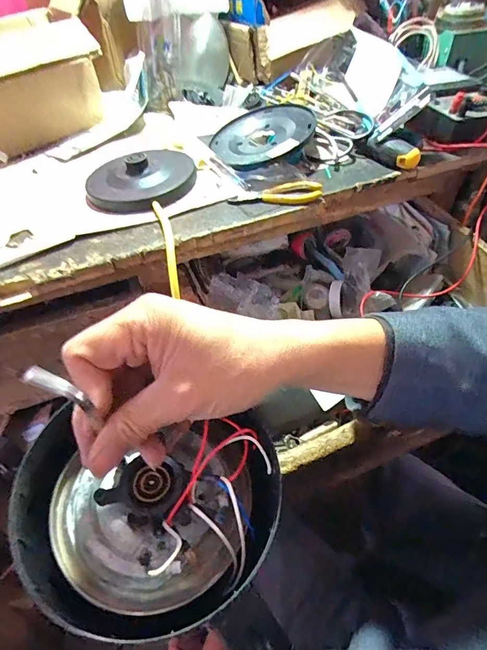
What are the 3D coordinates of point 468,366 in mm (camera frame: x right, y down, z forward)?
(151, 28, 261)

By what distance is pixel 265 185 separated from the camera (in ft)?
1.506

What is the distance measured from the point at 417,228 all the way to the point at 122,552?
0.527 meters

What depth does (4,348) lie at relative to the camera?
45.4cm

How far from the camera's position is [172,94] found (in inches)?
26.10

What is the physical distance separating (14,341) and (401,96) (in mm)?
622

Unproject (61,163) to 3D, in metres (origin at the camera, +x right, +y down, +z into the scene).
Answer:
(-0.260, -0.230, 0.556)

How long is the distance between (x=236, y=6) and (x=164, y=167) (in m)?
0.361

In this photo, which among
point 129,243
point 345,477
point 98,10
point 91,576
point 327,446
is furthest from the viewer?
point 98,10

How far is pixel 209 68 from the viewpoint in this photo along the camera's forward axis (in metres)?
0.649

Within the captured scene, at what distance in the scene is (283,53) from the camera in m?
0.687

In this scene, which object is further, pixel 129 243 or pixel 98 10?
pixel 98 10

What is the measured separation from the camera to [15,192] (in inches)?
20.29

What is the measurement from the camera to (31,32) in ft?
2.046

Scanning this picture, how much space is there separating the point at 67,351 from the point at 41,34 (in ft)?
2.190

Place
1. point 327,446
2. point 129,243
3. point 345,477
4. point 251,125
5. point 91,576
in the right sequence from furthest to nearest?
1. point 251,125
2. point 345,477
3. point 129,243
4. point 327,446
5. point 91,576

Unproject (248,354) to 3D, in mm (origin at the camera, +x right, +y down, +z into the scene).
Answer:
(3, 16, 217)

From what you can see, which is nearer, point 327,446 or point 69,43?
point 327,446

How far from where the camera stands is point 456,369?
0.261m

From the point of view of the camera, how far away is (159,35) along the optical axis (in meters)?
0.610

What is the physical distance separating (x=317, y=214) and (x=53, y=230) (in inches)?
12.05

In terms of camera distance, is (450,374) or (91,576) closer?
(91,576)

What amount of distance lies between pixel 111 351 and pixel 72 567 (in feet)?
0.422
